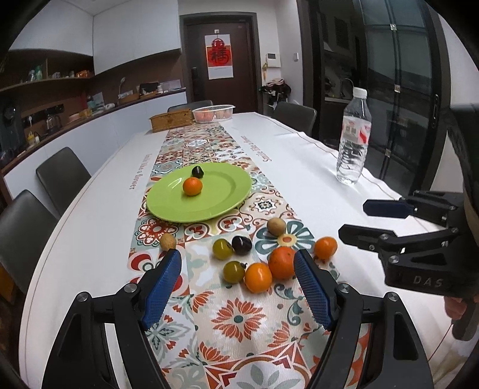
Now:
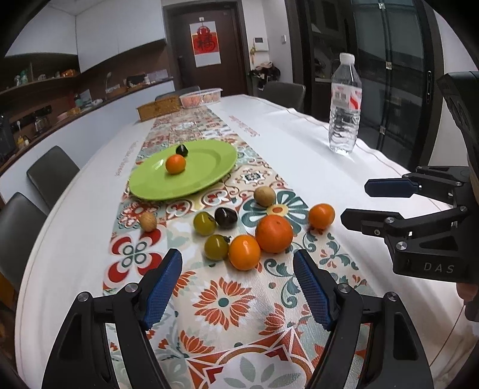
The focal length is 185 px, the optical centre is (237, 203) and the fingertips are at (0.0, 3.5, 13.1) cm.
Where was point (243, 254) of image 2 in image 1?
[257, 279]
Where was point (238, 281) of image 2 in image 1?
[251, 301]
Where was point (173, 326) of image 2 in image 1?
[193, 338]
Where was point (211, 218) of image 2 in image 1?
[229, 245]
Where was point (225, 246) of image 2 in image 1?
[241, 271]
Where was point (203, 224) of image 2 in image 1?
[221, 251]
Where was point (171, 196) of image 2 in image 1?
[190, 219]
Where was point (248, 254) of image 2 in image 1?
[262, 280]
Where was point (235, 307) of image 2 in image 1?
[248, 323]
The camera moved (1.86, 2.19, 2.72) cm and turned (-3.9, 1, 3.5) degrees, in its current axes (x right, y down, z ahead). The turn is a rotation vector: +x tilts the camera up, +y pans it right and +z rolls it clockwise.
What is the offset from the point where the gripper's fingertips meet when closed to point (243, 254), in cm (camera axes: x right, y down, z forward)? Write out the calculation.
In image 1: (257, 279)
Lens distortion: too large to triangulate
Depth ~ 16.9 cm
Right of the camera ~ 0.6 cm
Down from the camera ~ 4.8 cm
Offset = (right, down, depth) - fingertips = (0.6, 4.8, 16.9) - (0.0, 3.5, 13.1) = (0.6, 1.3, 3.8) cm
Is that point where the fingertips would close? no
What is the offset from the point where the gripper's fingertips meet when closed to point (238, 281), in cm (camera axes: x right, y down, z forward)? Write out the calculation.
In image 1: (251, 301)
Lens distortion: too large to triangulate
Depth ~ 17.1 cm
Right of the camera ~ 0.1 cm
Down from the camera ~ 7.7 cm
Offset = (right, down, depth) - fingertips = (0.1, 7.7, 17.1) - (0.0, 3.5, 13.1) = (0.1, 4.2, 4.0) cm
Is that point where the fingertips would close? no
